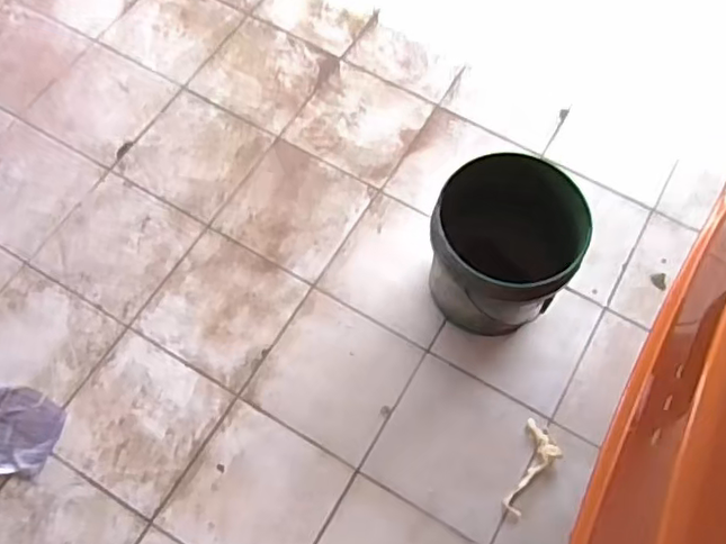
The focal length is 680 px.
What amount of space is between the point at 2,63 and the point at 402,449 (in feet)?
4.683

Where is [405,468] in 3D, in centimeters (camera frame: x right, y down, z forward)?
(8.7, 40.0, 139.1)

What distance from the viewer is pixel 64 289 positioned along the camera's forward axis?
5.029 feet

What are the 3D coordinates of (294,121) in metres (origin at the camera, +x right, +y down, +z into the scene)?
(-0.174, -0.381, 1.731)

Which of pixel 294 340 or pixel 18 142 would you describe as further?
pixel 18 142

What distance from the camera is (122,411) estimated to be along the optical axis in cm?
143.4

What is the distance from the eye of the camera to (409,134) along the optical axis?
67.70 inches

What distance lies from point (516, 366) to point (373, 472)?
0.388m

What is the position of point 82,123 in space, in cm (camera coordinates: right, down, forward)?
(-71.2, -37.9, 173.3)

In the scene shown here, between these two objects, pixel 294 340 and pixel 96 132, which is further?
pixel 96 132

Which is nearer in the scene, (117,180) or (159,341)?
(159,341)

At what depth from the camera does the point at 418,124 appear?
173.4cm

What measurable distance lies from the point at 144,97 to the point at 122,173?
0.731 ft

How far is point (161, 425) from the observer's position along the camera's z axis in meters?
1.425

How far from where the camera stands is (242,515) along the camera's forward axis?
4.466 ft

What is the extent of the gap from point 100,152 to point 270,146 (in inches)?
16.57

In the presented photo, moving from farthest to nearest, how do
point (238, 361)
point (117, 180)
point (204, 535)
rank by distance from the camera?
1. point (117, 180)
2. point (238, 361)
3. point (204, 535)

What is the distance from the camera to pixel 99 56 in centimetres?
181.7

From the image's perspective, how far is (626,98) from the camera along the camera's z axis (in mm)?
1818

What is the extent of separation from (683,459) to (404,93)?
1.221 meters

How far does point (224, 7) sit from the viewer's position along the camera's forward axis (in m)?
1.883

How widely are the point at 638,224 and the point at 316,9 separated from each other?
1027 mm

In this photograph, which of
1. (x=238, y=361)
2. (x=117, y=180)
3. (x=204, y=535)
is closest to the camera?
(x=204, y=535)
